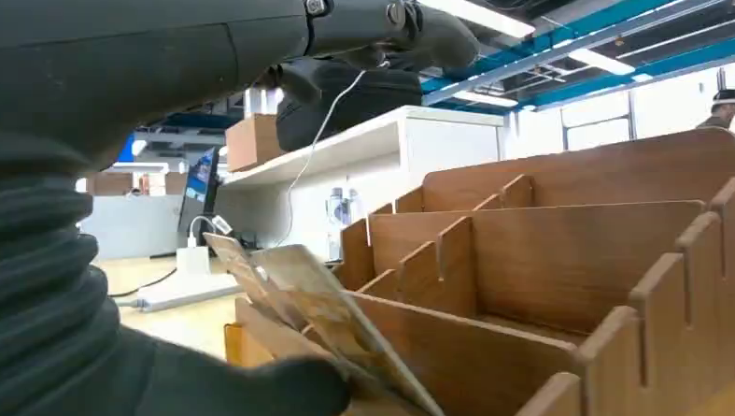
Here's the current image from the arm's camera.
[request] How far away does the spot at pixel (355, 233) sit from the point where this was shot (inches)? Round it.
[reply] The camera is 11 in from the spot at pixel (355, 233).
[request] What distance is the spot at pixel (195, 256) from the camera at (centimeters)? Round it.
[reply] Approximately 61 cm.
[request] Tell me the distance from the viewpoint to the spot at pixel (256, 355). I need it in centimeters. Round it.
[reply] Close to 21 cm.
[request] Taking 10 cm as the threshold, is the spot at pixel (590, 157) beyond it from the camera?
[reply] yes
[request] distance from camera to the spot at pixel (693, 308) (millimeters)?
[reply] About 99 mm.
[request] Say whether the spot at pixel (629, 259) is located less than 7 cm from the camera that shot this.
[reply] no
